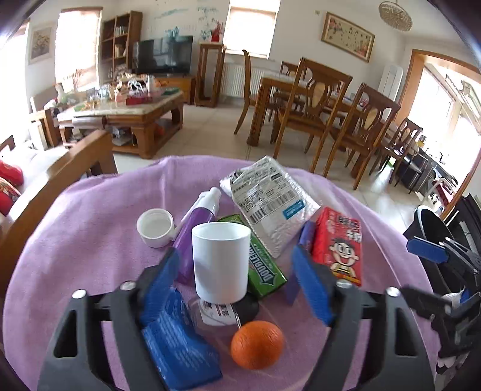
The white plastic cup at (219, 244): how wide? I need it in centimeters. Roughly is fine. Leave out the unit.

3

